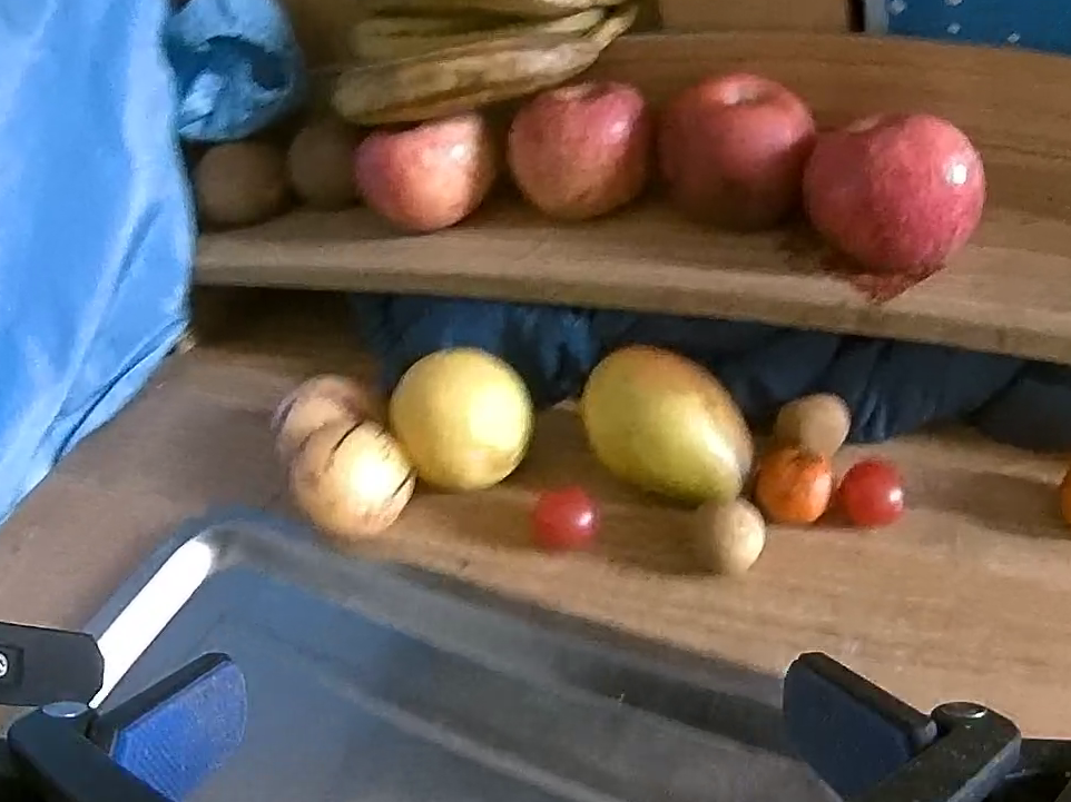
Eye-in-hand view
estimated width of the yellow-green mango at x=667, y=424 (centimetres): 7
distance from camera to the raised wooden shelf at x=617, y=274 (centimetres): 33
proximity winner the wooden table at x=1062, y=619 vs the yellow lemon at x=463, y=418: wooden table
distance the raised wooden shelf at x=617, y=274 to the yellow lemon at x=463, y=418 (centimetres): 8
